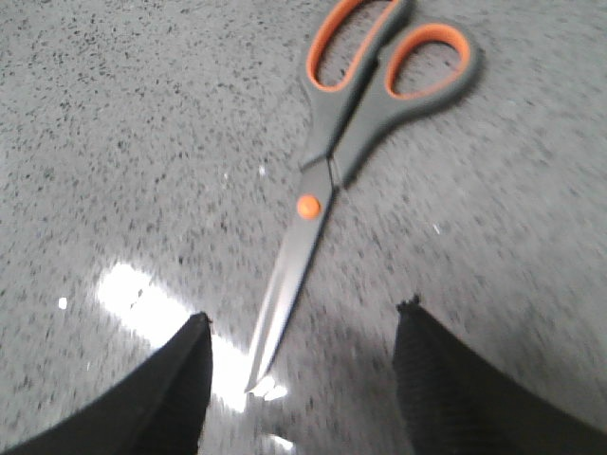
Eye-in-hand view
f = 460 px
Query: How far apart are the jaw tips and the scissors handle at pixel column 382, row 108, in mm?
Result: about 130 mm
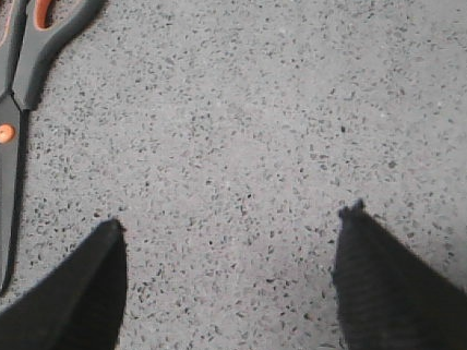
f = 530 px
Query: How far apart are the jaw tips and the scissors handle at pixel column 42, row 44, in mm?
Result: about 226 mm
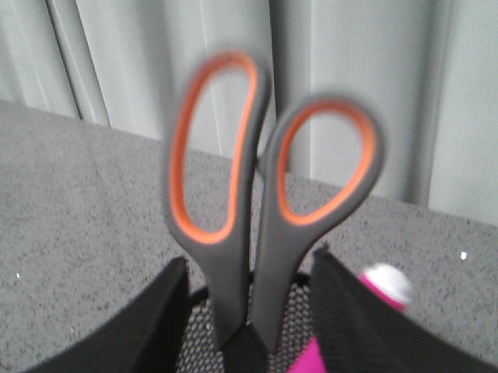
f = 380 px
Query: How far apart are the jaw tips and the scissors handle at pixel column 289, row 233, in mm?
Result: about 27 mm
